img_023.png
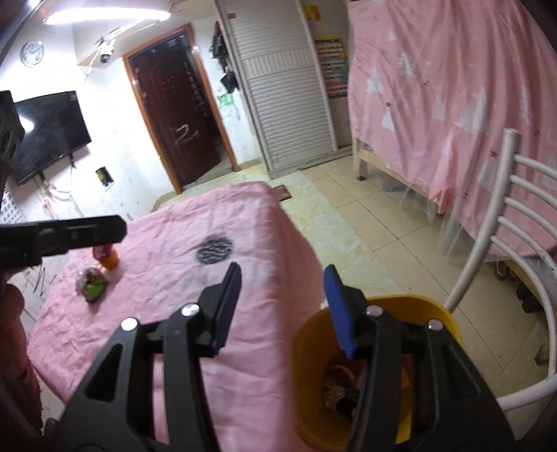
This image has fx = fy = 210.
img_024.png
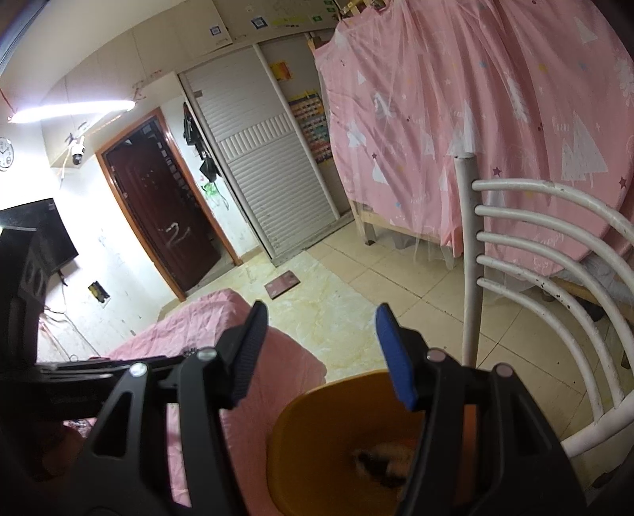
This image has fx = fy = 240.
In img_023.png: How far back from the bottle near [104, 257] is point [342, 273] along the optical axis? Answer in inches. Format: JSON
{"estimate_in": 31.4}
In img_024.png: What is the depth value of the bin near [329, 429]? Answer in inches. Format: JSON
{"estimate_in": 12.1}
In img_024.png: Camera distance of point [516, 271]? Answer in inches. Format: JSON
{"estimate_in": 8.6}
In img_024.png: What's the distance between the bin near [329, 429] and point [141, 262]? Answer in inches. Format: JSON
{"estimate_in": 108.8}
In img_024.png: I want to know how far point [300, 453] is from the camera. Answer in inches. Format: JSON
{"estimate_in": 10.1}
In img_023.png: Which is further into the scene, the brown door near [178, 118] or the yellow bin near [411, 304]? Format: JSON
{"estimate": "brown door"}
